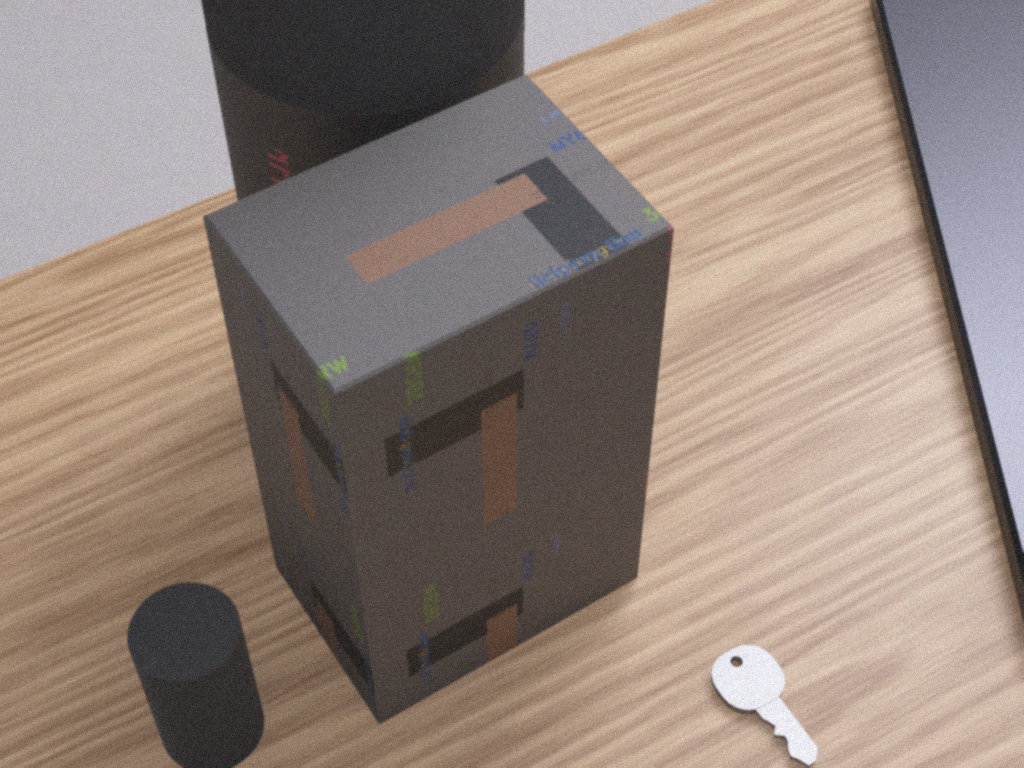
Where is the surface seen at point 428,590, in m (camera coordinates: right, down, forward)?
(-0.023, 0.056, 0.468)

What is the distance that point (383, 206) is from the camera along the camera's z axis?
1.367 feet

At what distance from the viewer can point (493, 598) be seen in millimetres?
493

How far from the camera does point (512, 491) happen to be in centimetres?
45.7

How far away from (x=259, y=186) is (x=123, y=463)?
130 mm

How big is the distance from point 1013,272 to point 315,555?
276 mm

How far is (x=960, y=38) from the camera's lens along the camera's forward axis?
26.74 inches

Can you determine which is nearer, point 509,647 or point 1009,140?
point 509,647

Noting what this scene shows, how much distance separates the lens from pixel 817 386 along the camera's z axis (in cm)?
58.7

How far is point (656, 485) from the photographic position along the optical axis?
22.12 inches

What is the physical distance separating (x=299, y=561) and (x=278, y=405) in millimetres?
83

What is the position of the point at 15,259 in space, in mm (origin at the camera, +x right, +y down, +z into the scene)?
(-520, -130, 1797)

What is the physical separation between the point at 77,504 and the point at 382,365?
209mm

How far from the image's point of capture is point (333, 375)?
0.39 meters

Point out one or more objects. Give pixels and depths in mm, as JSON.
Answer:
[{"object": "box", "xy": [448, 384], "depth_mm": 405}, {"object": "cylinder", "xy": [197, 675], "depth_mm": 456}]

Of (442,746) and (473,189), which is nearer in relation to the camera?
(473,189)

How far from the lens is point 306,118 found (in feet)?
1.48

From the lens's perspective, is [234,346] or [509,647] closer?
[234,346]
